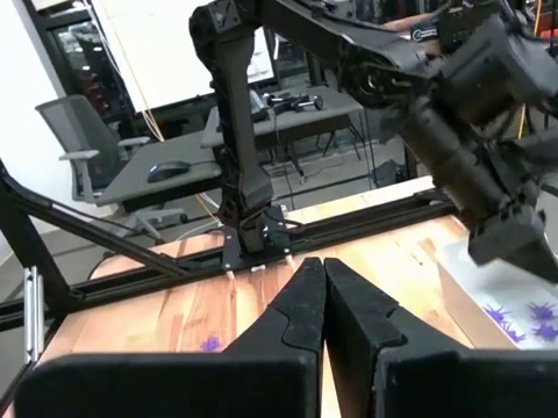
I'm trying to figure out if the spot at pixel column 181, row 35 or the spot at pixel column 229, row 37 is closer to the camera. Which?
The spot at pixel column 229, row 37.

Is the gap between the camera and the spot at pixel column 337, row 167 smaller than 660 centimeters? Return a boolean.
True

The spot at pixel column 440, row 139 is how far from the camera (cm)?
Around 32.6 centimeters.

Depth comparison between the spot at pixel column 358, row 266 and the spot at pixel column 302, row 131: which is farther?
The spot at pixel column 302, row 131.

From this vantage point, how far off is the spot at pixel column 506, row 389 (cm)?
Around 3.4 centimeters.

